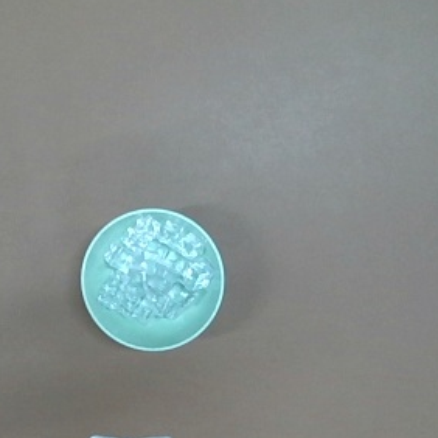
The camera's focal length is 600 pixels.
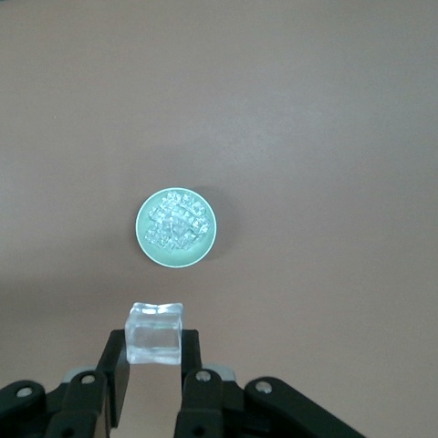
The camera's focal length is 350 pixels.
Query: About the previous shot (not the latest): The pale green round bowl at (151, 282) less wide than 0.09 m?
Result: No.
